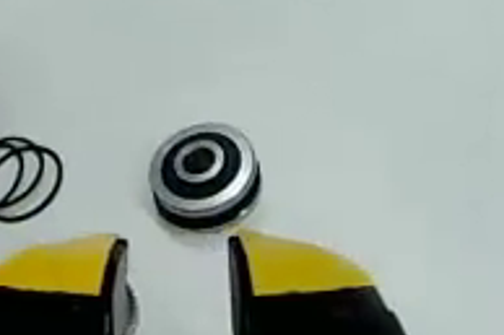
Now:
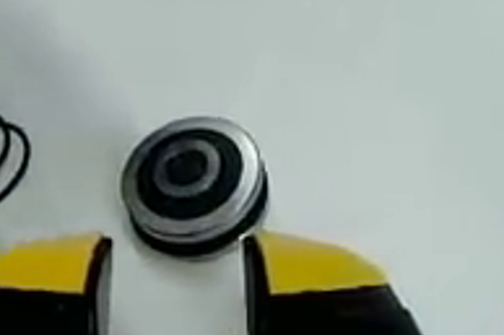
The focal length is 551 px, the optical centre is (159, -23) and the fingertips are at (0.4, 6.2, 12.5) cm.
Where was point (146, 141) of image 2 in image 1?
[167, 142]
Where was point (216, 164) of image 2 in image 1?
[222, 158]
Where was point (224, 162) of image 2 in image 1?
[227, 156]
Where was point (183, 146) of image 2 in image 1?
[196, 145]
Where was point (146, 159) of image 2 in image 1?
[168, 155]
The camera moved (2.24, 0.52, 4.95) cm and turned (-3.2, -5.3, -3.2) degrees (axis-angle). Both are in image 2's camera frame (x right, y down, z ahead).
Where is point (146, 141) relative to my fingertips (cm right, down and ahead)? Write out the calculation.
In image 1: (167, 142)
Lens distortion: small
Corrected for the turn = (167, 142) rotated by (3.2, 5.3, 3.2) degrees = (209, 111)
Parallax in x = 209 - 146 = 63 px
Pixels from centre = 209 - 159 = 50 px
Depth = (focal length * move right - pixels from centre * move ahead) / parallax = (551 * 2.24 - 50 * 4.95) / 63 = (1234.24 - 247.5) / 63 = 986.74 / 63 = 15.7 cm
Right of the camera ~ -0.4 cm
Down from the camera ~ 4.8 cm
From the fingertips = (right, down, depth) - fingertips = (-0.4, 4.8, 15.7) - (0.4, 6.2, 12.5) = (-0.8, -1.4, 3.2) cm
Between the fingers? no
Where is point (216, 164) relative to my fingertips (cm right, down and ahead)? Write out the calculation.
In image 1: (222, 158)
Lens distortion: small
Corrected for the turn = (222, 158) rotated by (3.2, 5.3, 3.2) degrees = (263, 131)
Parallax in x = 263 - 216 = 47 px
Pixels from centre = 263 - 159 = 104 px
Depth = (focal length * move right - pixels from centre * move ahead) / parallax = (551 * 2.24 - 104 * 4.95) / 47 = (1234.24 - 514.8) / 47 = 719.44 / 47 = 15.3 cm
Right of the camera ~ 1.7 cm
Down from the camera ~ 5.4 cm
From the fingertips = (right, down, depth) - fingertips = (1.7, 5.4, 15.3) - (0.4, 6.2, 12.5) = (1.3, -0.8, 2.8) cm
Between the fingers? no
